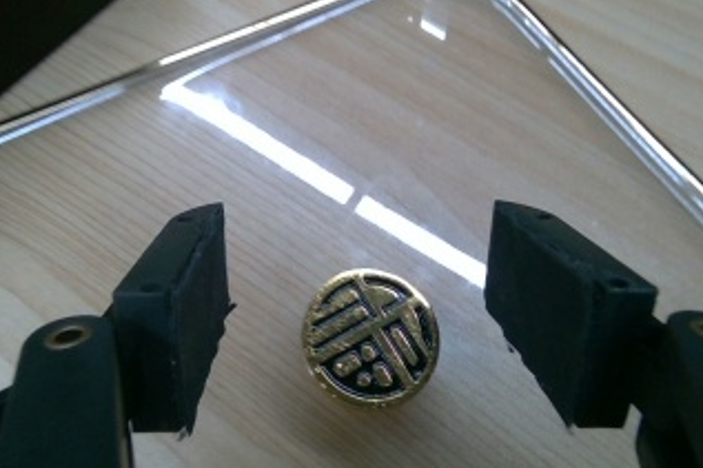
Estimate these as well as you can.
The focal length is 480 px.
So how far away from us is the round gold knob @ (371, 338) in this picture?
0.115 m
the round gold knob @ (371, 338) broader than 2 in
no
